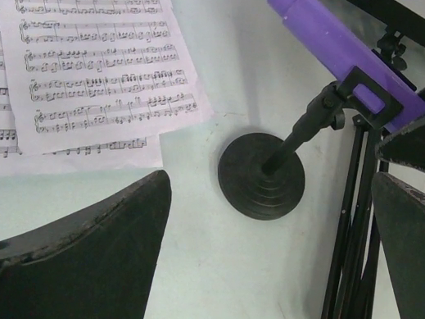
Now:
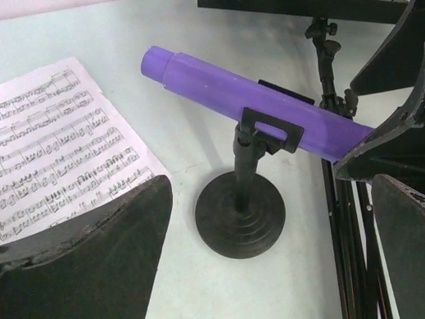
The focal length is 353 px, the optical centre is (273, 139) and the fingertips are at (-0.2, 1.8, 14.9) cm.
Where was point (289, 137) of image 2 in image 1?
[384, 111]
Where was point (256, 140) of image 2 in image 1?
[341, 105]
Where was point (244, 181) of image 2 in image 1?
[291, 143]
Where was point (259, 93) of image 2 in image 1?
[373, 61]
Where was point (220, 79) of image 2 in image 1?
[341, 32]
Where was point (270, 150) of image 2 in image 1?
[335, 125]
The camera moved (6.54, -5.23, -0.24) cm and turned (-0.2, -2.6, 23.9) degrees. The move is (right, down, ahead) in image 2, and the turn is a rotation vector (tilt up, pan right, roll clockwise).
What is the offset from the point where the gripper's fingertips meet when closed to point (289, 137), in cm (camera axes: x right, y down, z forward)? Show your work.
Same point in image 1: (384, 111)
Lens distortion: small
With the camera's turn undone = (384, 111) rotated by (0.2, 2.6, -23.9) degrees = (380, 63)
Disparity in x = 380 - 289 = 91 px
Pixels from centre = 380 - 273 = 107 px
Depth = (focal length × move right - pixels from centre × move ahead) / disparity = (353 × 6.54 - 107 × (-0.24)) / 91 = (2308.62 - (-25.68)) / 91 = 2334.3 / 91 = 25.7 cm
Right of the camera = (x - centre x) × depth / focal length = (289 - 273) × 25.7 / 353 = 1.2 cm
Down from the camera = (y - centre y) × depth / focal length = (137 - 139) × 25.7 / 353 = -0.1 cm
Offset = (right, down, depth) - fingertips = (1.2, -0.1, 25.7) - (-0.2, 1.8, 14.9) = (1.4, -1.9, 10.8) cm
Would the fingertips close on that exact spot? no
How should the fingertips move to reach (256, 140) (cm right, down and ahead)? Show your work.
Same point in image 1: (341, 105)
Lens distortion: small
With the camera's turn undone = (341, 105) rotated by (0.2, 2.6, -23.9) degrees = (337, 75)
Disparity in x = 337 - 256 = 81 px
Pixels from centre = 337 - 273 = 64 px
Depth = (focal length × move right - pixels from centre × move ahead) / disparity = (353 × 6.54 - 64 × (-0.24)) / 81 = (2308.62 - (-15.36)) / 81 = 2323.98 / 81 = 28.7 cm
Right of the camera = (x - centre x) × depth / focal length = (256 - 273) × 28.7 / 353 = -1.4 cm
Down from the camera = (y - centre y) × depth / focal length = (140 - 139) × 28.7 / 353 = 0.1 cm
Offset = (right, down, depth) - fingertips = (-1.4, 0.1, 28.7) - (-0.2, 1.8, 14.9) = (-1.2, -1.7, 13.8) cm
Would the fingertips close on that exact spot? no
